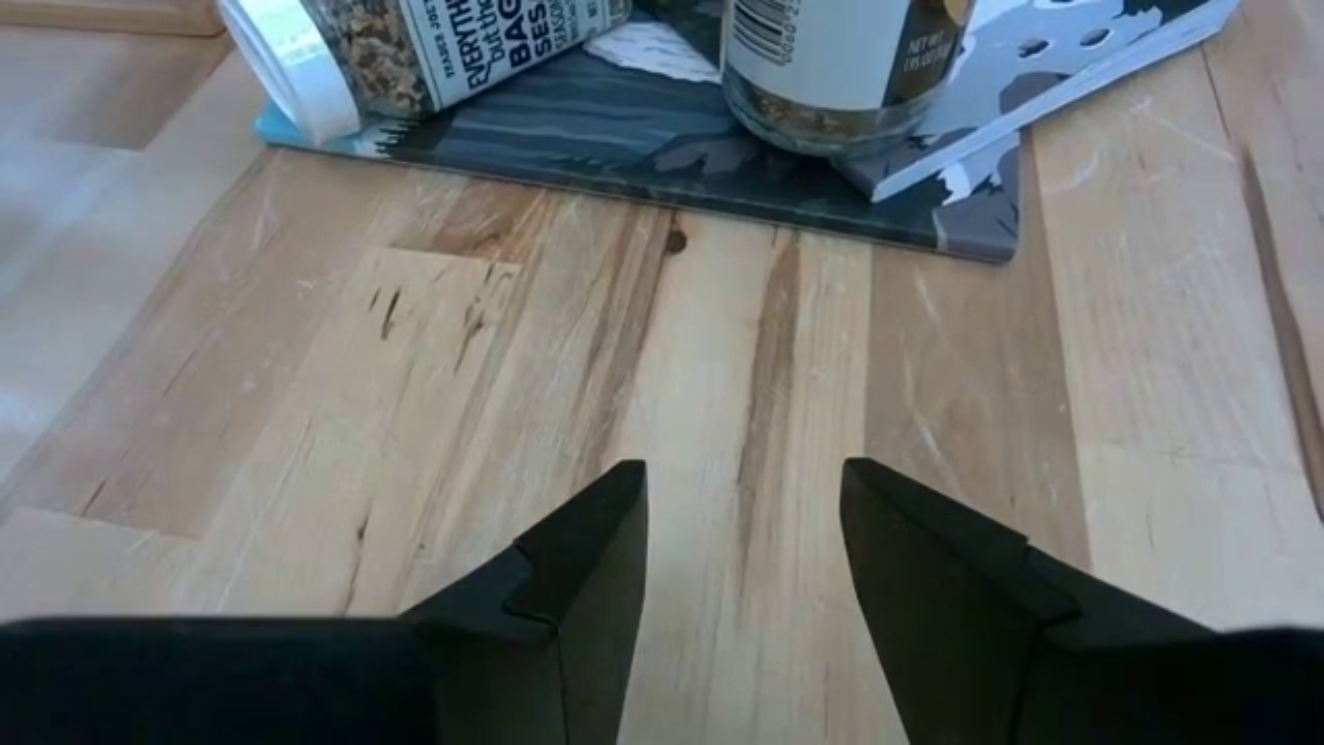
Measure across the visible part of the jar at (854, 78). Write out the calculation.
Physical size ≈ 5.2 cm
Opposite edges: (723, 78), (944, 78)
Size in the image = 944 - 723 = 221 px
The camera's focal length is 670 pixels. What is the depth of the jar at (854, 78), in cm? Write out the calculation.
Distance from the camera = focal length * physical size / size in the image = 670 * 5.2 / 221 = 15.8 cm
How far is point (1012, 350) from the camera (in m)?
0.15
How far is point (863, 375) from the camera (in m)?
0.15
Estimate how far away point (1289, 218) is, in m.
0.17
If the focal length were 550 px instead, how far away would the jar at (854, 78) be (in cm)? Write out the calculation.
Distance from the camera = focal length * physical size / size in the image = 550 * 5.2 / 221 = 12.9 cm
